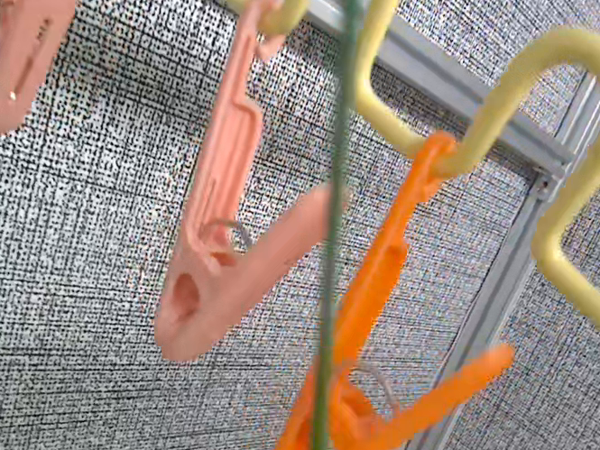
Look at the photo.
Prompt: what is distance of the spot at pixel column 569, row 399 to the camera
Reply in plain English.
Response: Close to 0.722 meters.

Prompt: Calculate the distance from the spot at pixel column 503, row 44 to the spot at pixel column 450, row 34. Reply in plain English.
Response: Roughly 0.087 meters in a straight line.

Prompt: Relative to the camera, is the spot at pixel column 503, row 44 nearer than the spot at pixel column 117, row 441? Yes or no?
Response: No

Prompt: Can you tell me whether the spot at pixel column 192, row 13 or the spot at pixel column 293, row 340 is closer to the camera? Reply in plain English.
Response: The spot at pixel column 192, row 13.

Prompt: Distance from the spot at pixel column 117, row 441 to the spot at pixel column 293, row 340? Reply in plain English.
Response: About 0.193 meters.

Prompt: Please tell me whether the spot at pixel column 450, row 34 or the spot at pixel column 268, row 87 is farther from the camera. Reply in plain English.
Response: I'd go with the spot at pixel column 450, row 34.

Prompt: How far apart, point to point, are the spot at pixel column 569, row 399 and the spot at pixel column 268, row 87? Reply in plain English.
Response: Best guess: 0.523 meters.

